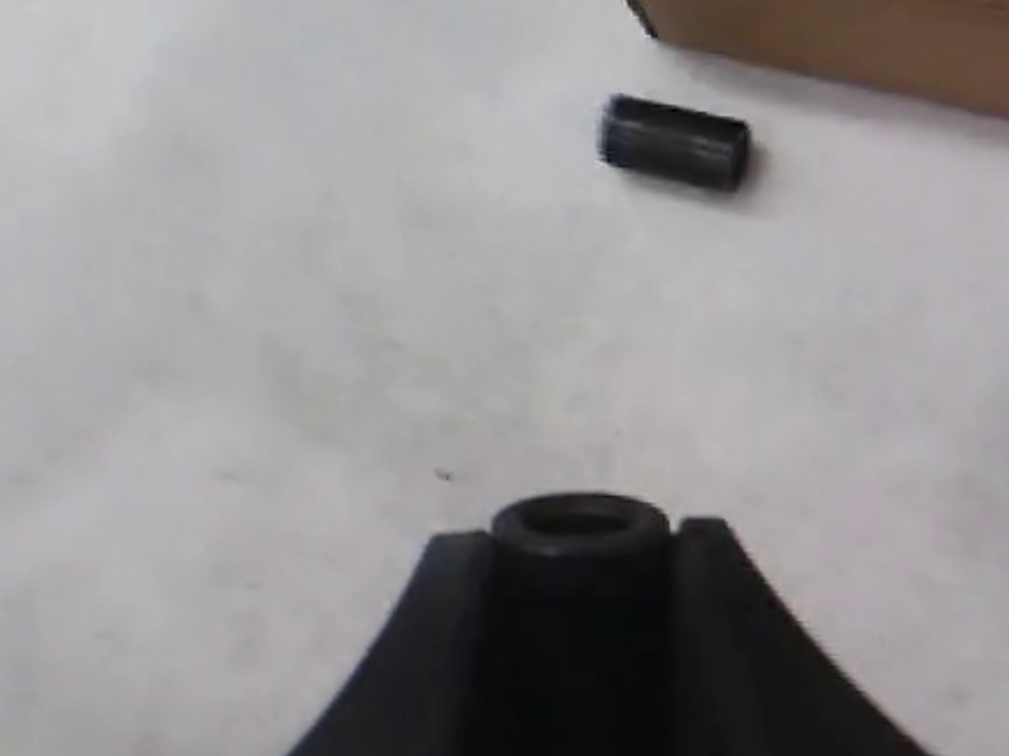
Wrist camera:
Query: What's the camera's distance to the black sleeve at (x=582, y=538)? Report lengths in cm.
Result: Around 10.3 cm.
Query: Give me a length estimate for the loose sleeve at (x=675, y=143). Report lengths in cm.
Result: I make the loose sleeve at (x=675, y=143) about 3.8 cm.
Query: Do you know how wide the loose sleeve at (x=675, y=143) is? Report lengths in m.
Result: About 0.018 m, judging by the image.
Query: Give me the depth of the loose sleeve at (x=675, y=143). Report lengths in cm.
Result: Its depth is about 27.9 cm.
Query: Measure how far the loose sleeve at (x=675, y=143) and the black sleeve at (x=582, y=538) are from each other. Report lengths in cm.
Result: Straight line: 18.6 cm.
